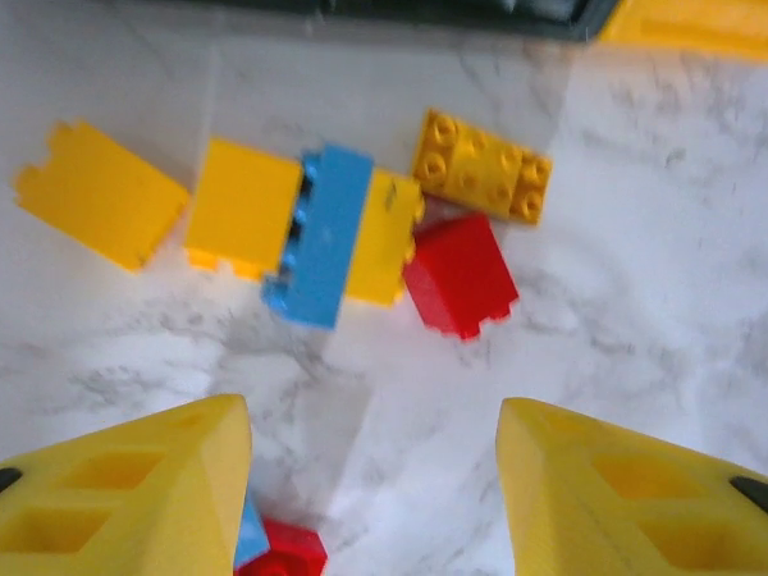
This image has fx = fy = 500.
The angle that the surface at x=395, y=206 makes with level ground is 1 deg.
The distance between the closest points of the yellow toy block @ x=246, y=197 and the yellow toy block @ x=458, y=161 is 4.9 centimeters.
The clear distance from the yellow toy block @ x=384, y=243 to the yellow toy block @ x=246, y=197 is 2.4 centimeters.
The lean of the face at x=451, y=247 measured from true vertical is 90 deg.
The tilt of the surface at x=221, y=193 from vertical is 89 deg.
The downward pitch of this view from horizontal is 69 deg.
